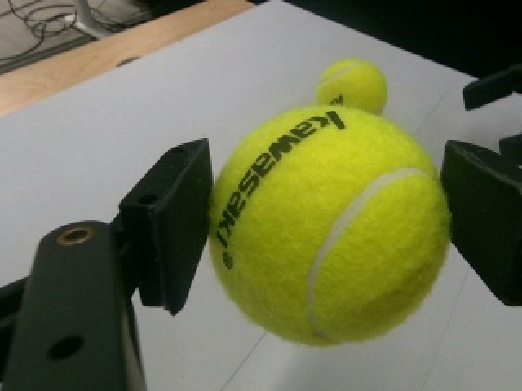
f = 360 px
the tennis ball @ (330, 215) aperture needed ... 52 millimeters.
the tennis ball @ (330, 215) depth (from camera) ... 65 millimeters.
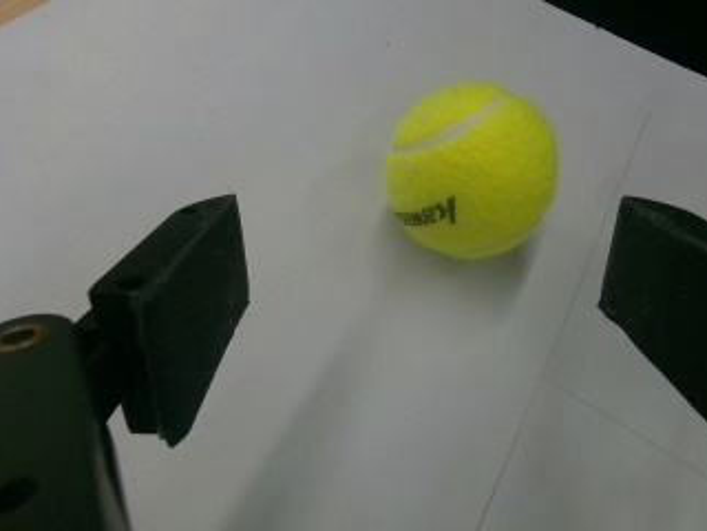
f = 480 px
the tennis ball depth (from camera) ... 158 millimeters.
